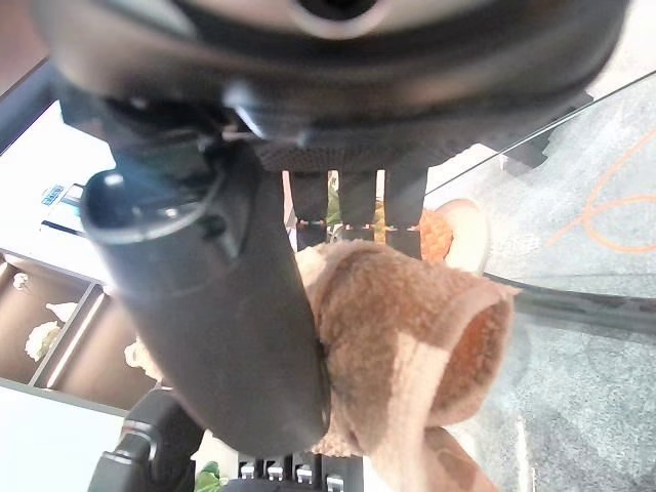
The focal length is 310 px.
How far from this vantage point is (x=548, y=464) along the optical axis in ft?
1.60

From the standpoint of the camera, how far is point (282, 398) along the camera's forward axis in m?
0.08

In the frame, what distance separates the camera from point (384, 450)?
0.08 metres

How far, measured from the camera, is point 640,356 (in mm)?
431

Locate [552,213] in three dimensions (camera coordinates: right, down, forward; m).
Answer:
(0.527, -0.097, 0.723)

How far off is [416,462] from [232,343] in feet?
0.18

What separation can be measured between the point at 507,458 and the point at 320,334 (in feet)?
2.18

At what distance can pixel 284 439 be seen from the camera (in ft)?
0.28

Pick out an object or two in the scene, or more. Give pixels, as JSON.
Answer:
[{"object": "cloth", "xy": [400, 339]}]

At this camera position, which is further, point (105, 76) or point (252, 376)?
point (252, 376)

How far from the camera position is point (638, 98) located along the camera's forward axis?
632 millimetres

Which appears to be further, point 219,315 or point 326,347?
point 326,347

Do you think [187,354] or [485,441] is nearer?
[187,354]

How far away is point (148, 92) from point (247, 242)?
28 millimetres

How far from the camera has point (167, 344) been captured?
65 millimetres

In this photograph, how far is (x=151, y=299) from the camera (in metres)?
0.06

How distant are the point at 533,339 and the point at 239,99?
69.6cm

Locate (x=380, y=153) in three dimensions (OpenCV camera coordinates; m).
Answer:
(0.011, -0.022, 0.065)
